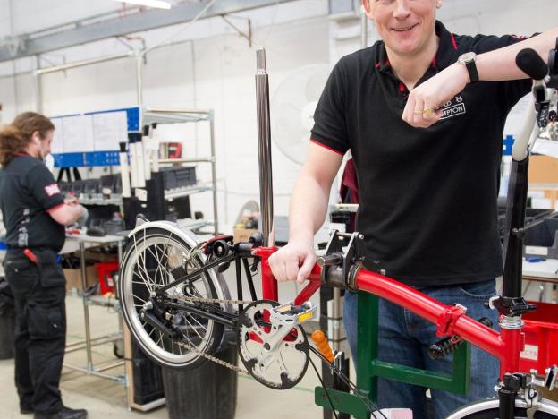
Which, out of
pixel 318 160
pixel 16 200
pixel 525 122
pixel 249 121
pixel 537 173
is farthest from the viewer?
pixel 249 121

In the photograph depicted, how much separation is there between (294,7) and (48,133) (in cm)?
360

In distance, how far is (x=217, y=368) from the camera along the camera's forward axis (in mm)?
3427

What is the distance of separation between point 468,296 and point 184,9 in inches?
233

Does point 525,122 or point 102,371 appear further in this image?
point 102,371

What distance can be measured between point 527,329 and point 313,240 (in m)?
1.40

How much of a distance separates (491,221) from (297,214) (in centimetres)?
40

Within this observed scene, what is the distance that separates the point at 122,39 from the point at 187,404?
229 inches

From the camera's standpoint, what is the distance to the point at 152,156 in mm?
3566

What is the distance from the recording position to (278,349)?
5.29 feet

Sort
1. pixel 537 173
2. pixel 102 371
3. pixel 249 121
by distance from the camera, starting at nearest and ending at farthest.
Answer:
pixel 102 371 → pixel 537 173 → pixel 249 121

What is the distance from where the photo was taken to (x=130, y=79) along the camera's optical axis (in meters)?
8.16

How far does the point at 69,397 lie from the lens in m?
3.98

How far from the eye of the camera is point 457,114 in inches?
52.0

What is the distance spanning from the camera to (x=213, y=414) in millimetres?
3484

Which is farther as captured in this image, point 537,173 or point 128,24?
point 128,24

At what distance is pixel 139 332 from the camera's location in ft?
6.96

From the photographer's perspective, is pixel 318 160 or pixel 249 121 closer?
pixel 318 160

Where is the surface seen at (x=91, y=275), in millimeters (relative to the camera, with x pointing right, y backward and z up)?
(-1605, -5666, -563)

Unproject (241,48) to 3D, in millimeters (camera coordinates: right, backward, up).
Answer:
(-386, -6973, 1650)

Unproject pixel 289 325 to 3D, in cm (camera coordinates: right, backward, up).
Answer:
(2, -156, -27)

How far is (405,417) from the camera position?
1444mm

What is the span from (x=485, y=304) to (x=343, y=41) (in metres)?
5.05
